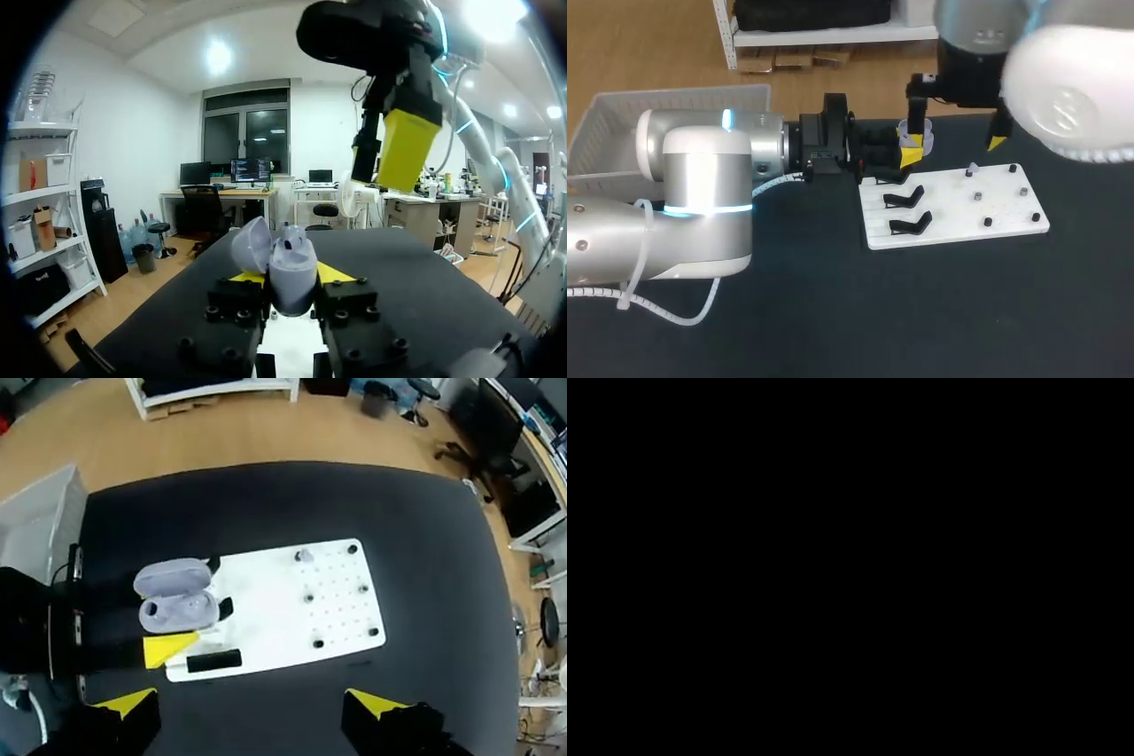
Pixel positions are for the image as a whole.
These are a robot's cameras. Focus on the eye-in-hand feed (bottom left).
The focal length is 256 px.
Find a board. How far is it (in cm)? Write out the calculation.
Pixel: (295, 603)
Edge pixels: (259, 550), (278, 667)
Apparent size = sqrt((278 - 259)^2 + (667 - 550)^2) = 119 px
Real size: about 15.9 cm
Depth = focal length * real size / apparent size = 256 * 15.9 / 119 = 34.2 cm
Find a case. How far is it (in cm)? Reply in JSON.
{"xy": [181, 610], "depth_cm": 15.2}
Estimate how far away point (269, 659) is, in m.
0.316
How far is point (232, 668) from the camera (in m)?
0.314
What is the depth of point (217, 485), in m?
0.383
